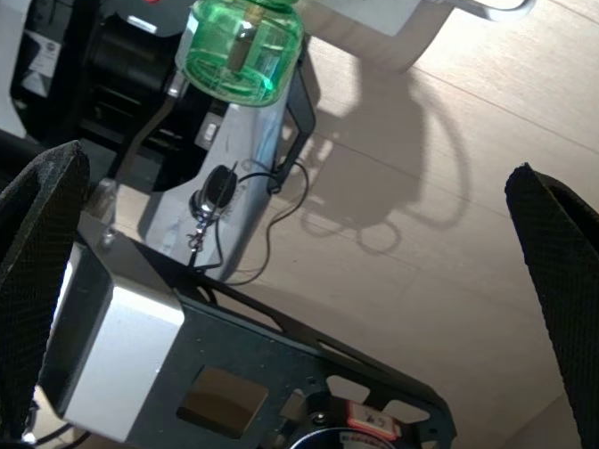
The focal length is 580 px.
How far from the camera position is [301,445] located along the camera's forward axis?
1.473 feet

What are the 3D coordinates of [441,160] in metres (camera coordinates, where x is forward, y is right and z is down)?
(1.261, 0.297, -0.137)

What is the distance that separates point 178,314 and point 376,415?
0.17m

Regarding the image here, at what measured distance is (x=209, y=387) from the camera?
469 mm

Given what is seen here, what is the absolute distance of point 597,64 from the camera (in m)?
1.11

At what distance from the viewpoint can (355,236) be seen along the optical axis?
1.40 m

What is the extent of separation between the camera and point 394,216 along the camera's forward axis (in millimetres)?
1360

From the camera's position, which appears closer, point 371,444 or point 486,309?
point 371,444

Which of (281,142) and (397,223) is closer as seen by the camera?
(281,142)

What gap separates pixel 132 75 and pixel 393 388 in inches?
26.97

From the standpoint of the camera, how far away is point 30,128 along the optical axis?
0.96m

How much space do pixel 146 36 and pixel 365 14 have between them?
2.218 feet

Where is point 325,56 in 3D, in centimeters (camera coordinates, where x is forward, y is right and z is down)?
(112.4, 4.7, -32.8)

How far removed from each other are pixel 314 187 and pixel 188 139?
0.38m

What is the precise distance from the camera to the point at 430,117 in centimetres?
119.8

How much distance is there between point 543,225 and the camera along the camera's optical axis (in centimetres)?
11.3

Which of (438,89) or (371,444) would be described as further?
(438,89)

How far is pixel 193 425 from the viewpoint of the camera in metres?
0.47

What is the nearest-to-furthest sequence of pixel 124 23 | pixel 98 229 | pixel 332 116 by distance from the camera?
1. pixel 98 229
2. pixel 124 23
3. pixel 332 116

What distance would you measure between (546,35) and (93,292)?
38.69 inches

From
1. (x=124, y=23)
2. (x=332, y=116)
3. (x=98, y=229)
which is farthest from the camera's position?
(x=332, y=116)

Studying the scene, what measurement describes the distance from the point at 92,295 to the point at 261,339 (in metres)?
0.13

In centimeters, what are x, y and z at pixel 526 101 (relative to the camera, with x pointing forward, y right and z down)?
(116.7, 44.0, -24.4)
